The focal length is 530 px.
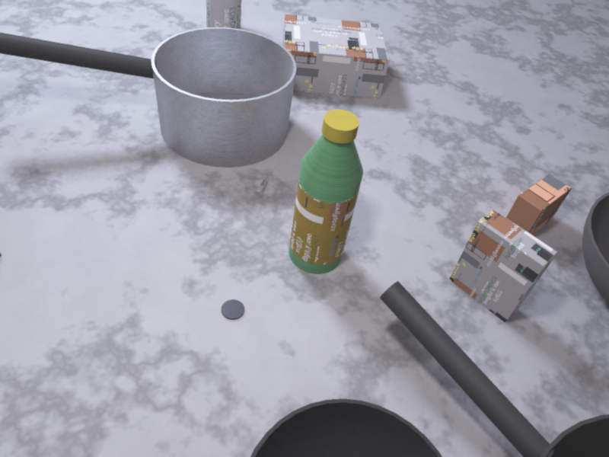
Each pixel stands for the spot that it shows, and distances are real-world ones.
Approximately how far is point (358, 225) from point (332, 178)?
0.507 ft

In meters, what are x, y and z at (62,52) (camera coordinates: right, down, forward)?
(-0.265, -0.192, 0.575)

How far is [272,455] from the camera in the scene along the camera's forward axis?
38.0 centimetres

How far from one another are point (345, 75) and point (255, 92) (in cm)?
13.3

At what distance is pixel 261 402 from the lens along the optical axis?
44.0cm

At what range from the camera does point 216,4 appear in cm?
81.9

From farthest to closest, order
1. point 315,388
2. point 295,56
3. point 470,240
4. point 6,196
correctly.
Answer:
point 295,56, point 6,196, point 470,240, point 315,388

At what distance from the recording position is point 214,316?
0.492m

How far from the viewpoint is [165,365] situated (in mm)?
453

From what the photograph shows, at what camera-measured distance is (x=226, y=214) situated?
58.5 cm

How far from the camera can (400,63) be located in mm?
868

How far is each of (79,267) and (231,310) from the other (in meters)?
0.156

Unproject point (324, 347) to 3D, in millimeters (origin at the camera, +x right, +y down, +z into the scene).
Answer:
(18, 109, 483)

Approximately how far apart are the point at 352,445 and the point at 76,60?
1.606 ft

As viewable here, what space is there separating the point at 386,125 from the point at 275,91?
20.8 cm

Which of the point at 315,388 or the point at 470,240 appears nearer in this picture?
the point at 315,388

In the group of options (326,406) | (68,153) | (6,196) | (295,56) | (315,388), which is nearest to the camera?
(326,406)

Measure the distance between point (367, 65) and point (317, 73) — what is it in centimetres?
7.1

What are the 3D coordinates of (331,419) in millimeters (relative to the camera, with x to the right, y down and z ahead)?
(21, 145, 400)

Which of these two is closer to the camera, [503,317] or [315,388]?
[315,388]

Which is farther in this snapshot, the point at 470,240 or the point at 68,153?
the point at 68,153

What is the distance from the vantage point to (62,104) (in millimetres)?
688

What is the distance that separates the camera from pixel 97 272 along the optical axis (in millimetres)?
512
